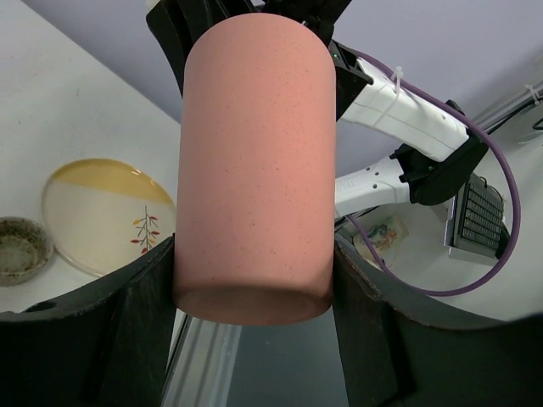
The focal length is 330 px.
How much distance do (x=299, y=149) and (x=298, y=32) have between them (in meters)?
0.056

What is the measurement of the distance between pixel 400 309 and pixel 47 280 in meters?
0.445

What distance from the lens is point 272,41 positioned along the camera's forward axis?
0.447 feet

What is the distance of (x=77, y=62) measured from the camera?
2.061 feet

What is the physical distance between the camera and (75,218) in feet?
1.495

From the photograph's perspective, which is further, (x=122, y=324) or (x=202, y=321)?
(x=202, y=321)

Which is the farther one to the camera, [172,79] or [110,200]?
[172,79]

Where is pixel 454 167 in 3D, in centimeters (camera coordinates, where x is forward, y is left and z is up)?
(43.6, -24.4, 5.1)

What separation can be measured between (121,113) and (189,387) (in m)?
0.498

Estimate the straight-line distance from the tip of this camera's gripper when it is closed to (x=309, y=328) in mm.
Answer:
569

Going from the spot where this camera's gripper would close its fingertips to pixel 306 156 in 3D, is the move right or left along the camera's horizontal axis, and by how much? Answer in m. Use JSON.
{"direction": "right", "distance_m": 0.020}

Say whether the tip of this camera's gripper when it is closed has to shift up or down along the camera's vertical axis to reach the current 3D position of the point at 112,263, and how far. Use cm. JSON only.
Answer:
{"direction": "down", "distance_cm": 6.2}

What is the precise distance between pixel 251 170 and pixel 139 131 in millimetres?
592

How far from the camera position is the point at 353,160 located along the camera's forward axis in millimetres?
858

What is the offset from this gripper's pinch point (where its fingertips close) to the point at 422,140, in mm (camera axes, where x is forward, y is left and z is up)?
(263, -196, 99)

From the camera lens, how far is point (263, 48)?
135mm

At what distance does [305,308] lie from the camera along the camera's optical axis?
0.128m

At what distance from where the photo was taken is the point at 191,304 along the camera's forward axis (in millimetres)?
124

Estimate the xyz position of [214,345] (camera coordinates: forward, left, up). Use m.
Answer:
(0.502, 0.085, -0.212)

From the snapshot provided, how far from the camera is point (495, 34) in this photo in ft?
2.114

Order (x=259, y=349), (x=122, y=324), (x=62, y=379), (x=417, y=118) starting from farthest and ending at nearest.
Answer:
(x=259, y=349) → (x=417, y=118) → (x=122, y=324) → (x=62, y=379)

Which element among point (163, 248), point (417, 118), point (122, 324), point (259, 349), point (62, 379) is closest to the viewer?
point (62, 379)

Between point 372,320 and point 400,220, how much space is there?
972 mm

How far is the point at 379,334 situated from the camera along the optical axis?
78mm

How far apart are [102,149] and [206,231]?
52.4cm

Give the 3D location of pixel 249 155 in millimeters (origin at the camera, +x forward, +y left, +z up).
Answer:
(120, 7, 18)

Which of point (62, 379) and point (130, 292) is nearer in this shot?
point (62, 379)
